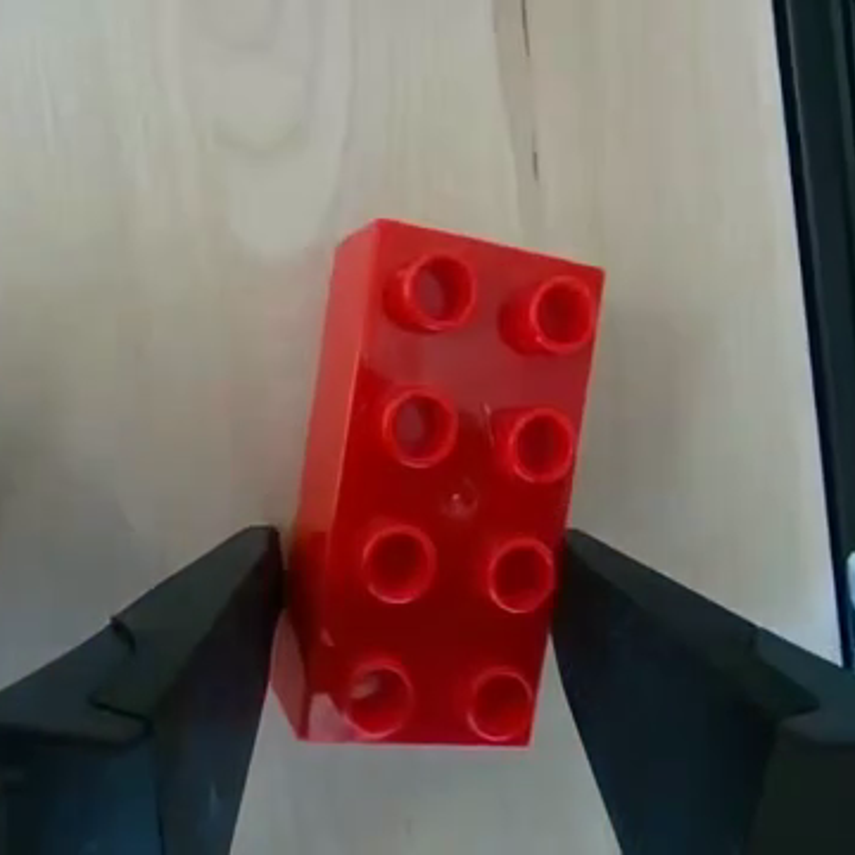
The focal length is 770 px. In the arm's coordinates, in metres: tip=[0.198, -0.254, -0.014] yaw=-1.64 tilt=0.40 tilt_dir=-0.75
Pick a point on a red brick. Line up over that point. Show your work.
Red brick: pixel (450, 483)
Where the gripper would land: (421, 569)
Offset right in the image ≈ -0.003 m
Offset up in the image ≈ 0.014 m
Image right, in the arm's axes = (cos(yaw), sin(yaw)) = (cos(-1.64), sin(-1.64)) = (-0.069, -0.998)
Image up, in the arm's axes = (-sin(yaw), cos(yaw)) = (0.998, -0.069)
Move = offset right * image right + offset up * image up = -0.003 * (-0.069, -0.998) + 0.014 * (0.998, -0.069) = (0.014, 0.002) m
New position = tip + move = (0.198, -0.254) + (0.014, 0.002) = (0.212, -0.252) m
Distance to move = sqrt(0.014^2 + 0.002^2) = 0.014 m
Lined up before the move (within 0.02 m)? 0.014 < 0.02, so yes
